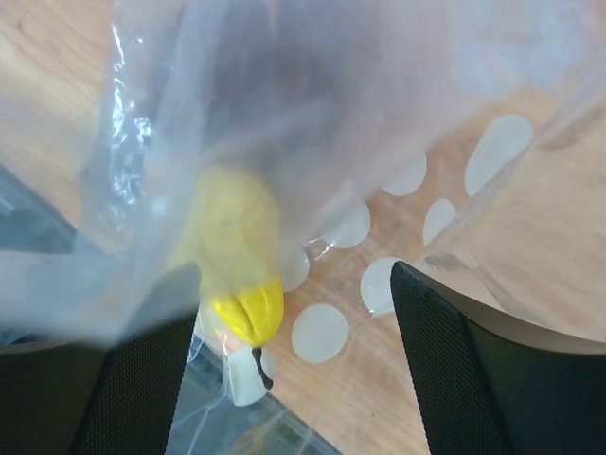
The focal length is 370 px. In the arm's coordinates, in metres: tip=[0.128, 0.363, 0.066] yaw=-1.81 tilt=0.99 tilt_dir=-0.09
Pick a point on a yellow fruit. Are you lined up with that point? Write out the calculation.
Yellow fruit: pixel (241, 270)
Where the gripper would land if it went straight down: (319, 273)
Error right in the picture ≈ -0.037 m
Error up in the picture ≈ 0.002 m
Picture right, in the arm's axes = (cos(yaw), sin(yaw)) = (cos(-1.81), sin(-1.81)) = (-0.237, -0.972)
Picture up, in the arm's axes = (-sin(yaw), cos(yaw)) = (0.972, -0.237)
Move = error right * picture right + error up * picture up = -0.037 * (-0.237, -0.972) + 0.002 * (0.972, -0.237) = (0.011, 0.035) m
Target = tip + move = (0.128, 0.363) + (0.011, 0.035) = (0.139, 0.398) m
Distance to move = sqrt(0.011^2 + 0.035^2) = 0.037 m
Lined up (within 0.02 m)? 0.037 >= 0.02, so no
